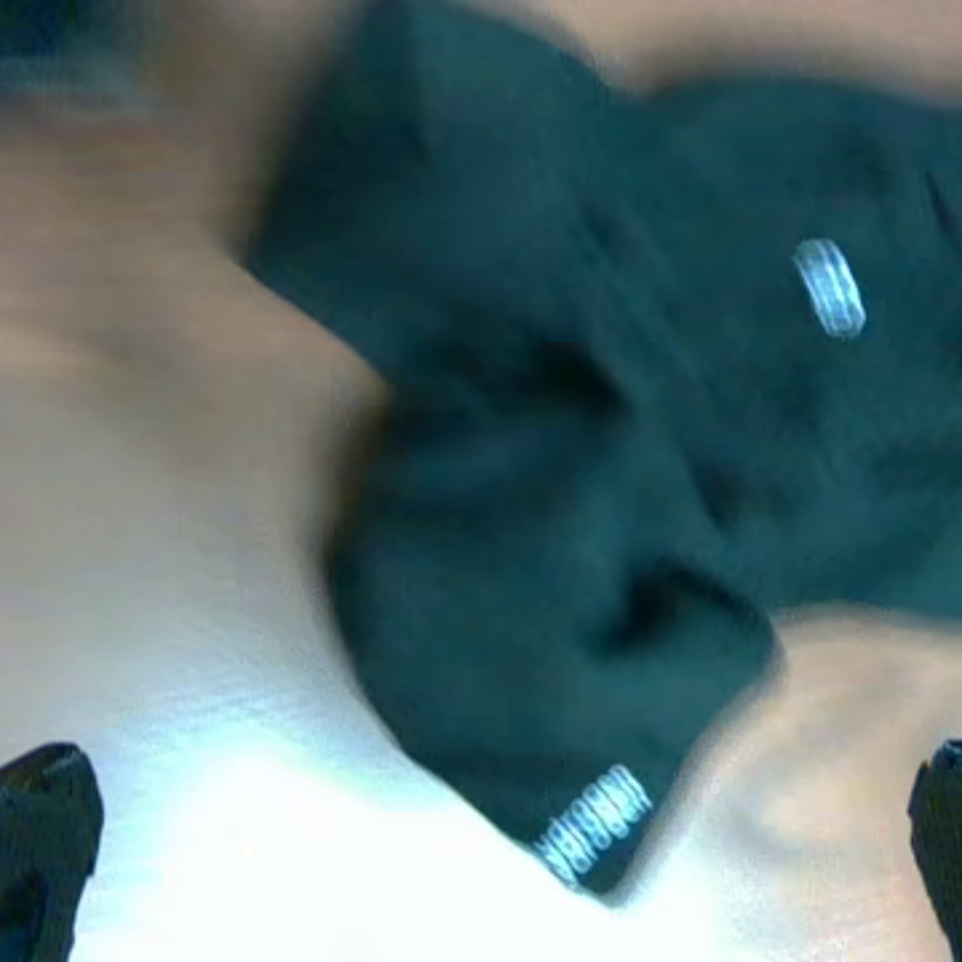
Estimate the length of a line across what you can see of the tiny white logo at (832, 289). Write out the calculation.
True size ≈ 4.2 cm
Endpoints: (814, 241), (851, 338)
Apparent size = sqrt((851 - 814)^2 + (338 - 241)^2) = 104 px
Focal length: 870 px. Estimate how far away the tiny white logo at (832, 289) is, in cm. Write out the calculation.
Distance from the camera = focal length * true size / apparent size = 870 * 4.2 / 104 = 35.1 cm
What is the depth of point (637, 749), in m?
0.31
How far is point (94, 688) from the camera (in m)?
0.29
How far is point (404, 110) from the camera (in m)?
0.30
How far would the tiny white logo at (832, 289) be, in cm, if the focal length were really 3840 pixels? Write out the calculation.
Distance from the camera = focal length * true size / apparent size = 3840 * 4.2 / 104 = 155.1 cm
